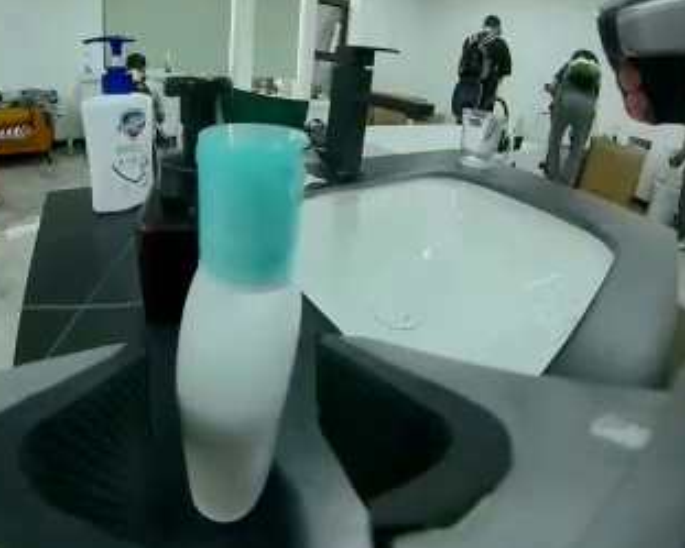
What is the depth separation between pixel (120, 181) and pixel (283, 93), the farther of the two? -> 3.83 m
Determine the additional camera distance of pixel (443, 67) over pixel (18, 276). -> 3.77 m
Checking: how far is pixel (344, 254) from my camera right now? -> 0.32 m
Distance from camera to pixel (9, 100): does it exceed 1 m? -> Yes
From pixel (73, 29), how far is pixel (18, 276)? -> 2.89 m
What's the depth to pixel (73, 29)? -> 1.95 m
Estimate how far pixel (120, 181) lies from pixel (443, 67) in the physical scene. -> 5.86 m
